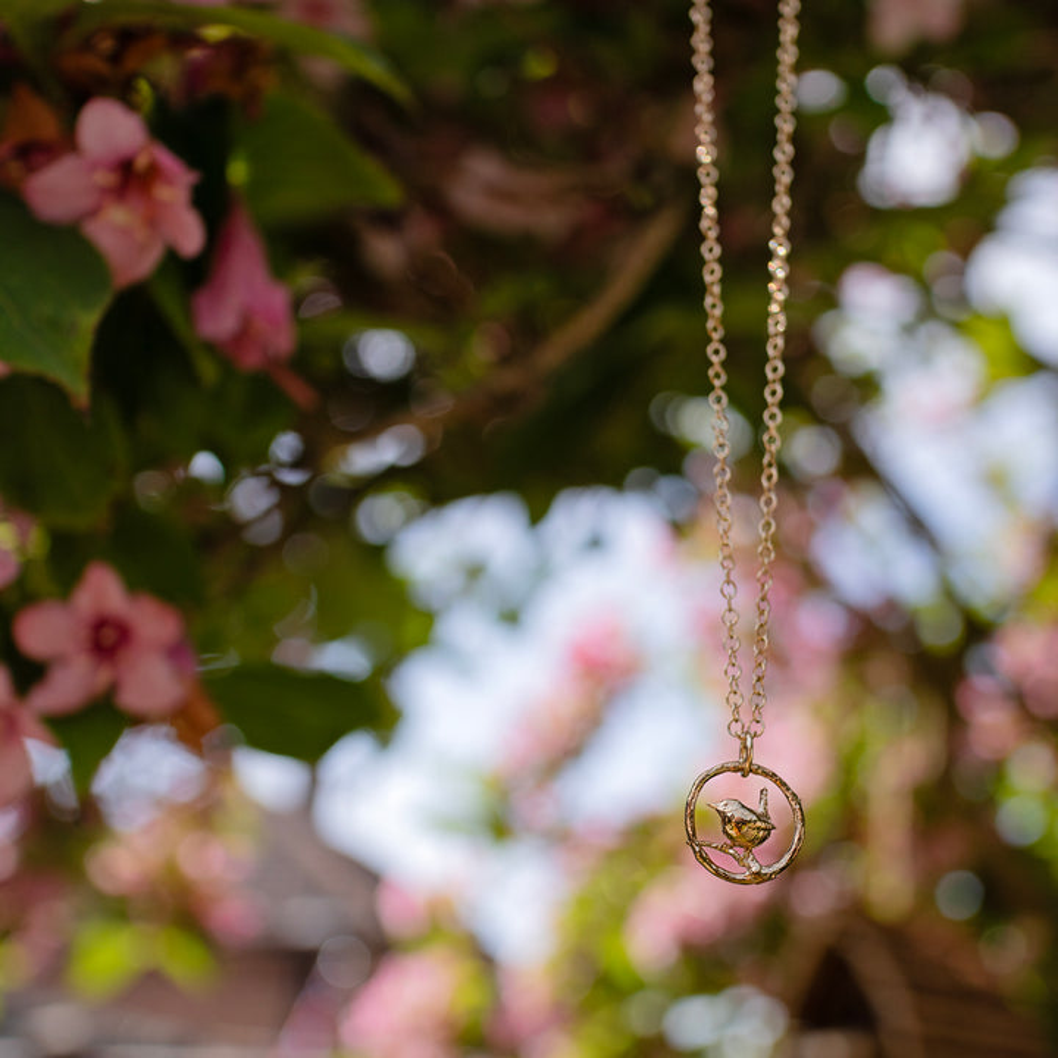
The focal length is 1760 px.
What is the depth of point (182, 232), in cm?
26.1
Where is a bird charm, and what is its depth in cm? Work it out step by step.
Pixel: (744, 829)
Endpoints: (739, 801), (751, 873)
Size in pixels = √((751 − 739)² + (873 − 801)²) = 73 px
True size ≈ 1.2 cm
Distance from the camera = focal length × true size / size in pixels = 1760 × 1.2 / 73 = 28.9 cm
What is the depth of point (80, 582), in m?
0.29
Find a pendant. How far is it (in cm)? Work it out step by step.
Pixel: (742, 825)
Endpoints: (744, 744), (751, 883)
Size in pixels = √((751 − 744)² + (883 − 744)²) = 139 px
True size ≈ 2.2 cm
Distance from the camera = focal length × true size / size in pixels = 1760 × 2.2 / 139 = 27.9 cm
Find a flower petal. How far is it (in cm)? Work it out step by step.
Pixel: (124, 244)
Endpoints: (97, 213), (150, 272)
Size in pixels = √((150 − 97)² + (272 − 213)²) = 79 px
True size ≈ 1.2 cm
Distance from the camera = focal length × true size / size in pixels = 1760 × 1.2 / 79 = 26.7 cm
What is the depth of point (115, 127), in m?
0.25
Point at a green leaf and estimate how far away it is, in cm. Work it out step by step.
Pixel: (294, 707)
Endpoints: (212, 697), (387, 717)
Size in pixels = √((387 − 212)² + (717 − 697)²) = 176 px
True size ≈ 3.2 cm
Distance from the camera = focal length × true size / size in pixels = 1760 × 3.2 / 176 = 32.0 cm
